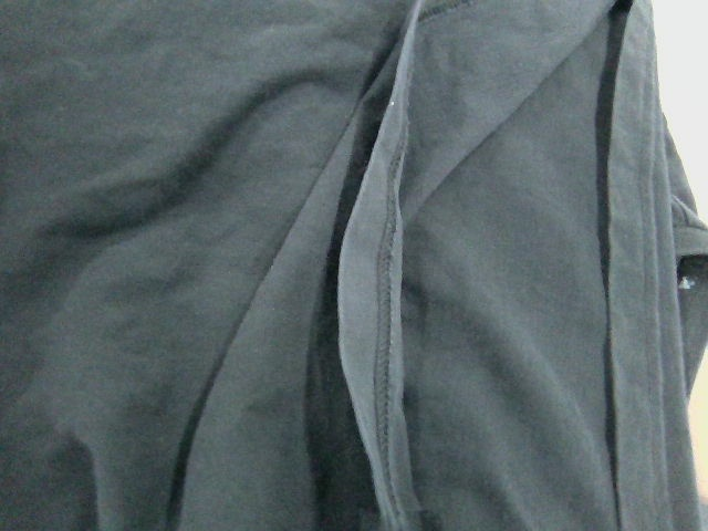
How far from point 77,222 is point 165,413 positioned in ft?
0.261

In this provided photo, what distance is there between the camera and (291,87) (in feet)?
0.701

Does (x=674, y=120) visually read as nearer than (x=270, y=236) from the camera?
No

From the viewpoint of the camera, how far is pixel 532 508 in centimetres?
17.1

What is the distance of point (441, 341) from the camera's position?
7.28 inches

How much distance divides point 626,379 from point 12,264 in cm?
23.4

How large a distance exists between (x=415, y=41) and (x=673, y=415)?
18.8cm

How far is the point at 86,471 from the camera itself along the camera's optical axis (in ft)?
0.527

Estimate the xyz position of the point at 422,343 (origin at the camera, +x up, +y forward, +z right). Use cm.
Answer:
(-2.9, 18.5, 2.4)

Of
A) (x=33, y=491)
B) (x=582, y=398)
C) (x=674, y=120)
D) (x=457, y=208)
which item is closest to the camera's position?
(x=33, y=491)

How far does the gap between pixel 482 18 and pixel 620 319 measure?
15.5 cm

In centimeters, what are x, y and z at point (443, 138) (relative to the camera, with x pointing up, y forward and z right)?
(5.4, 21.9, 3.8)

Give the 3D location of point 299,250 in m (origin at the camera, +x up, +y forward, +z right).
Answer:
(0.005, 0.189, -0.021)

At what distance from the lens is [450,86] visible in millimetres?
228

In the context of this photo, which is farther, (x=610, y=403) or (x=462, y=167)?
(x=462, y=167)

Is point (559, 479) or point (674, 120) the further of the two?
point (674, 120)

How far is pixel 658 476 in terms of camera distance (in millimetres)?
183

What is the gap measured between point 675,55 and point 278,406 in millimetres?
294

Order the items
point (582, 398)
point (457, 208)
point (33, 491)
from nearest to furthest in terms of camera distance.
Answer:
point (33, 491) → point (582, 398) → point (457, 208)

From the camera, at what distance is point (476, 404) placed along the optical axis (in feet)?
0.575

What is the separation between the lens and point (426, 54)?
9.06 inches

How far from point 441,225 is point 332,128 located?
0.199 feet

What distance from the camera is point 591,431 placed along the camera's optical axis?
0.186 metres
